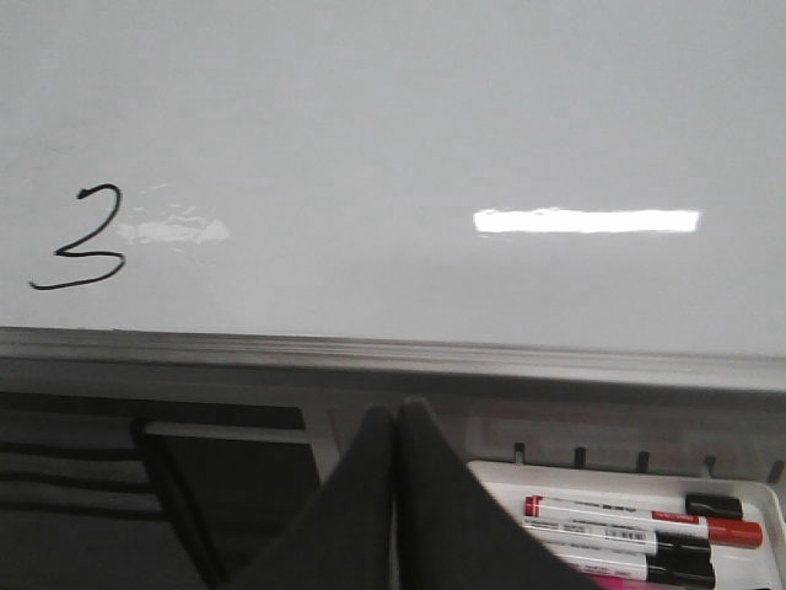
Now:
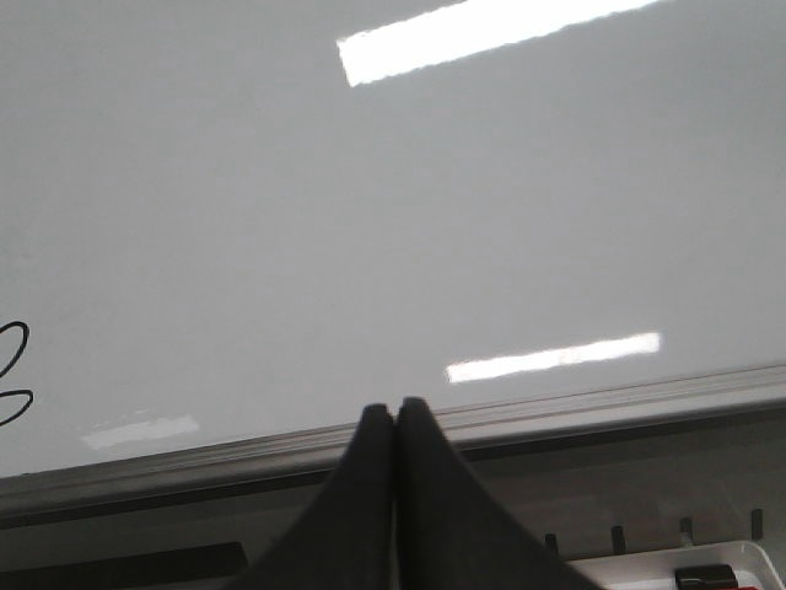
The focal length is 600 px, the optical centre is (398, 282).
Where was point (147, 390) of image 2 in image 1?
[232, 274]
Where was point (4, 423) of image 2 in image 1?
[97, 280]
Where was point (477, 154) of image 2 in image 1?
[598, 85]
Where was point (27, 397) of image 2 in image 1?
[118, 260]
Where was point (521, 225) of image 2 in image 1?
[629, 173]
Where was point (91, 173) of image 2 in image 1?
[182, 38]
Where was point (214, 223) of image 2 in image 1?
[307, 116]
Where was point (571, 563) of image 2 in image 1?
[593, 471]
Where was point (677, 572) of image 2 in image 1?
[688, 495]
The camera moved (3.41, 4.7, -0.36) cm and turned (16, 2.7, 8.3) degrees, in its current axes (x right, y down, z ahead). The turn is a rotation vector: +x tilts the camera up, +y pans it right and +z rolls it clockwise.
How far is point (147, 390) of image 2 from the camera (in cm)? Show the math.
Same point in image 1: (232, 274)
Lens distortion: small
Corrected for the turn = (232, 274) rotated by (-16, -2.7, -8.3) degrees = (207, 474)
Shift in y = 474 - 390 = 84 px
Pixels from centre = 474 - 282 = 192 px
Depth = (focal length × move down - pixels from centre × move ahead) / shift = (600 × 4.7 - 192 × (-0.36)) / 84 = (2820 - (-69.12)) / 84 = 2889.12 / 84 = 34.4 cm
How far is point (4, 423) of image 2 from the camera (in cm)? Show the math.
Same point in image 1: (97, 280)
Lens distortion: small
Corrected for the turn = (97, 280) rotated by (-16, -2.7, -8.3) degrees = (60, 504)
Shift in y = 504 - 423 = 81 px
Pixels from centre = 504 - 282 = 222 px
Depth = (focal length × move down - pixels from centre × move ahead) / shift = (600 × 4.7 - 222 × (-0.36)) / 81 = (2820 - (-79.92)) / 81 = 2899.92 / 81 = 35.8 cm
